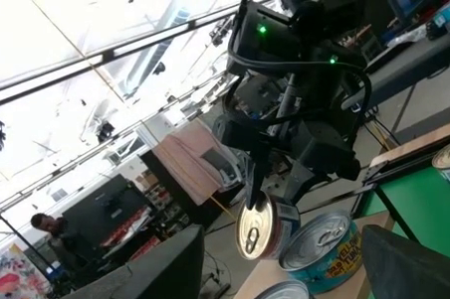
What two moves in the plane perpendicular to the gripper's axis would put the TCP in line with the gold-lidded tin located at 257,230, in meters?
0.01 left, then 0.13 down
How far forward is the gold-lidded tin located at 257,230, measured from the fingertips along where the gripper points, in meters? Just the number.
0.23
